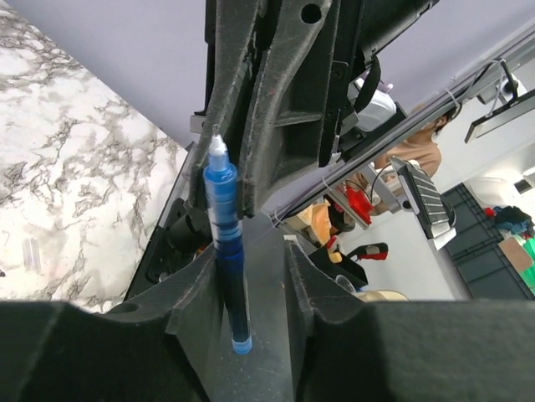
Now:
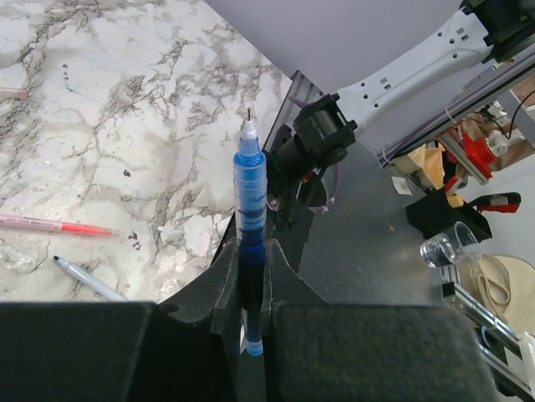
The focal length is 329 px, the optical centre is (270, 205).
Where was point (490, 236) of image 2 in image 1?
[366, 283]
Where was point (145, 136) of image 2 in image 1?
[24, 228]
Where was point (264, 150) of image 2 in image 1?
[158, 225]
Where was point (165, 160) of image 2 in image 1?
[49, 252]
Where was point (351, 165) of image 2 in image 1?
[245, 229]
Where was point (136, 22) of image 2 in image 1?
[18, 104]
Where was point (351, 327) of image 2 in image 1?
on the gripper
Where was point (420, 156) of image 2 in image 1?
[307, 214]
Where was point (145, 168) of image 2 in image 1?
[23, 265]
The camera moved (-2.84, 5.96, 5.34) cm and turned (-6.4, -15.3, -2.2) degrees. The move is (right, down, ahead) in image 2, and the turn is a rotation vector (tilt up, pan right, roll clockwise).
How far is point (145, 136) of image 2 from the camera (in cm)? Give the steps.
In image 1: (24, 228)
Lens distortion: small
Corrected for the turn = (24, 228) rotated by (6.4, 15.3, 2.2) degrees = (141, 184)
Shift in y = 184 − 136 = 48 px
Pixels from centre = 184 − 205 = -21 px
Depth = (focal length × move down − pixels from centre × move ahead) / shift = (329 × 5.96 − (-21) × 5.34) / 48 = (1960.84 − (-112.14)) / 48 = 2072.98 / 48 = 43.2 cm
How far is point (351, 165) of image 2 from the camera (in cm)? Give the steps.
In image 1: (245, 229)
Lens distortion: small
Corrected for the turn = (245, 229) rotated by (6.4, 15.3, 2.2) degrees = (334, 193)
Shift in y = 193 − 165 = 28 px
Pixels from centre = 193 − 205 = -12 px
Depth = (focal length × move down − pixels from centre × move ahead) / shift = (329 × 5.96 − (-12) × 5.34) / 28 = (1960.84 − (-64.08)) / 28 = 2024.92 / 28 = 72.3 cm
